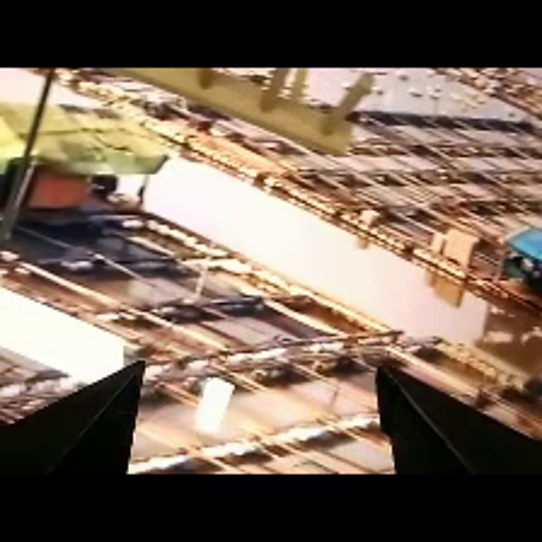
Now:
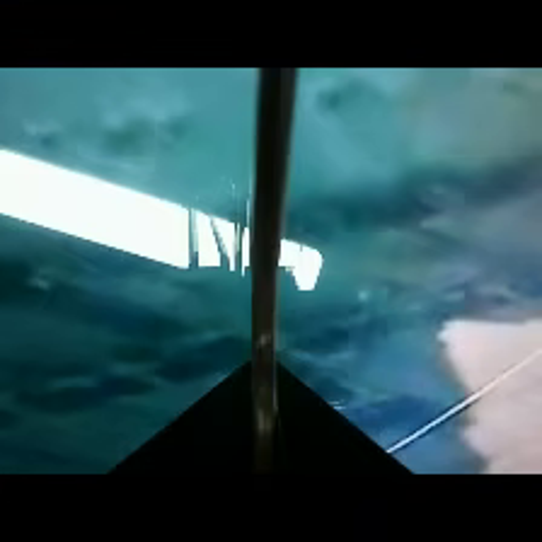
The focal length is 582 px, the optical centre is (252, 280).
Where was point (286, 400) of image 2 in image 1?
on the gripper
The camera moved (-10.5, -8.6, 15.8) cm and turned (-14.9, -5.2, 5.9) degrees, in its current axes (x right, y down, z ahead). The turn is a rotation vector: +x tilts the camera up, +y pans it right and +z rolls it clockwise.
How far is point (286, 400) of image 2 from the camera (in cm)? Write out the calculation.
In image 1: it moves with the camera, so can't triangulate
Depth by eye ≈ 12.7 cm
